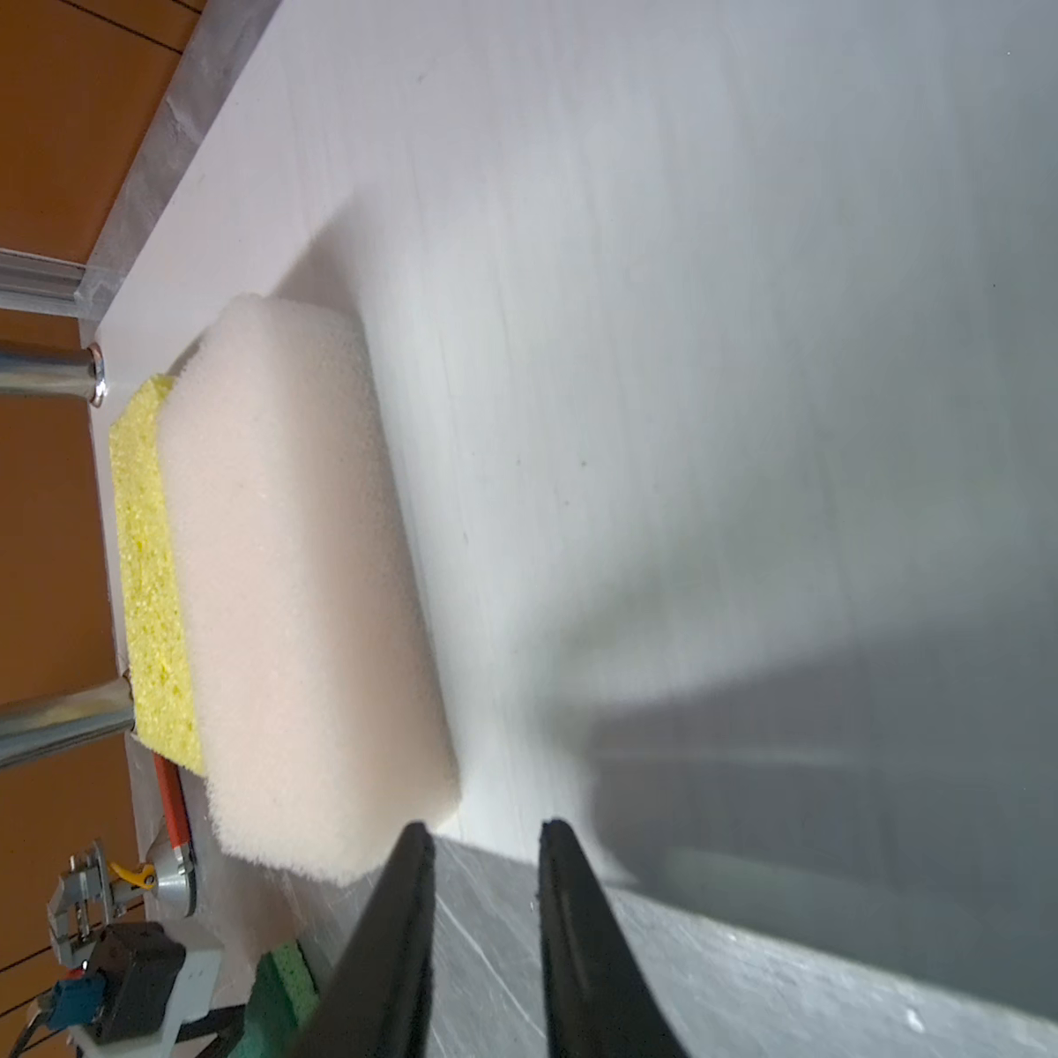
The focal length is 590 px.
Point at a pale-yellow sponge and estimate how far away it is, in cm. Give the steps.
Position in the image: (160, 666)
Edge pixels: (139, 388), (168, 758)
Size in the image = √((168 − 139)² + (758 − 388)²) = 371 px
Physical size ≈ 12.4 cm
Distance from the camera = focal length × physical size / size in the image = 590 × 12.4 / 371 = 19.7 cm
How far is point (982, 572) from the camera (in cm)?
6.3
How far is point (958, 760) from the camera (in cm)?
6.5
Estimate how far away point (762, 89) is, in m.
0.076
